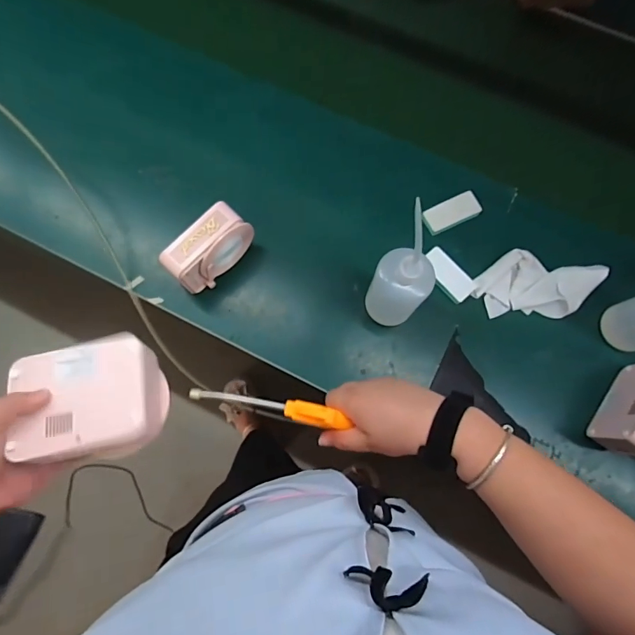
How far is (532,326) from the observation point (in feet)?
2.22

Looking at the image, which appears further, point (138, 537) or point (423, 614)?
point (138, 537)

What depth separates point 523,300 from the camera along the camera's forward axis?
67.0 cm

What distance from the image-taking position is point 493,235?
76.5cm

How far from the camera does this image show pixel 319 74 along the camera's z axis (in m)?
1.06

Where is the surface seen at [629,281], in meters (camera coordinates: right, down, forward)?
(0.525, -0.060, 0.725)

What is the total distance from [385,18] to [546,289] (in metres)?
0.69

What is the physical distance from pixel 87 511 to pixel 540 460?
88.7cm

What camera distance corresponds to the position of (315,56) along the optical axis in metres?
1.05

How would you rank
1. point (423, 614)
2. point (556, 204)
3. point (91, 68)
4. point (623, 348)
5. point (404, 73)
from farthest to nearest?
point (404, 73) > point (556, 204) > point (91, 68) > point (623, 348) > point (423, 614)

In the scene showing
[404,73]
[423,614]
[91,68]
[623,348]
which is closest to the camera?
[423,614]

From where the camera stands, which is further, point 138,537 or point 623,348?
point 138,537

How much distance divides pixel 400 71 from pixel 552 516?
37.73 inches

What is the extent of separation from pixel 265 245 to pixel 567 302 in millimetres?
492

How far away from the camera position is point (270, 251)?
0.75m

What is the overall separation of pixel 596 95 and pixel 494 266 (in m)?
0.40

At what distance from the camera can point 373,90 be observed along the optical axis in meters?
1.03

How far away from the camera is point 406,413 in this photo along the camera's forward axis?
0.39m

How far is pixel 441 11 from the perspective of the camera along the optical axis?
86.6cm

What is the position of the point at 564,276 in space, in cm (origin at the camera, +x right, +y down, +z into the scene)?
(38.0, -6.3, 66.4)

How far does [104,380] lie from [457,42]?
0.92 metres

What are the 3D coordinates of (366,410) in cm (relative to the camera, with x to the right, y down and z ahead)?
(4.7, 8.9, 41.3)

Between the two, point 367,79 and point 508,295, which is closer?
point 508,295
